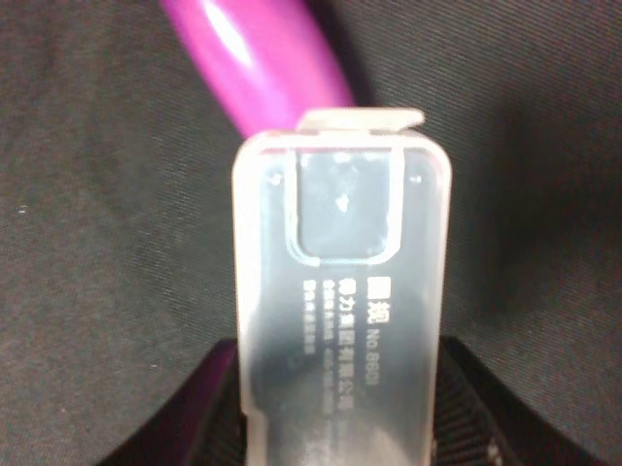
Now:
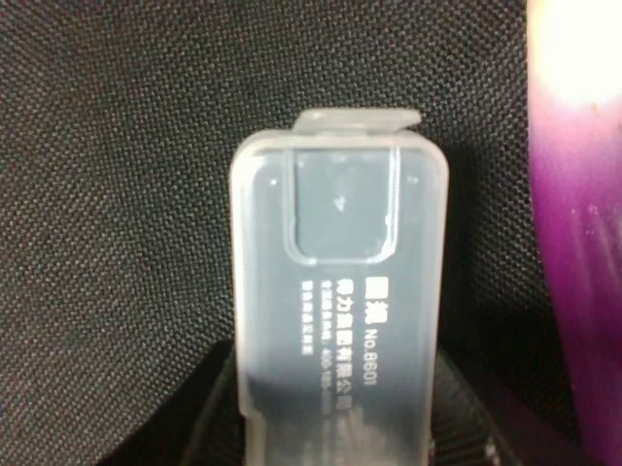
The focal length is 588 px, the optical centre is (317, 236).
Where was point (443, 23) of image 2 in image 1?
out of view
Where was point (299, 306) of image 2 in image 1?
moved
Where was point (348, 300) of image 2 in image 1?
moved
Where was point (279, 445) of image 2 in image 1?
moved
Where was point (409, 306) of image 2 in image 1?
moved
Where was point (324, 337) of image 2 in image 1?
moved
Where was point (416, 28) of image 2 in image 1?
out of view
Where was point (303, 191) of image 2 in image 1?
moved
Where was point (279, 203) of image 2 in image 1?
moved
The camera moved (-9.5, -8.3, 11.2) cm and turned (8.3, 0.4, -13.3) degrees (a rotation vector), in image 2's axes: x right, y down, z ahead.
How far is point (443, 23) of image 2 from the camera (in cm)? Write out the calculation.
Same point in image 1: out of view, so can't triangulate
Depth by eye ≈ 13.6 cm
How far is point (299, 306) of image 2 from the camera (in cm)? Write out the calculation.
Same point in image 1: it moved, so can't triangulate
Depth by eye ≈ 9.5 cm
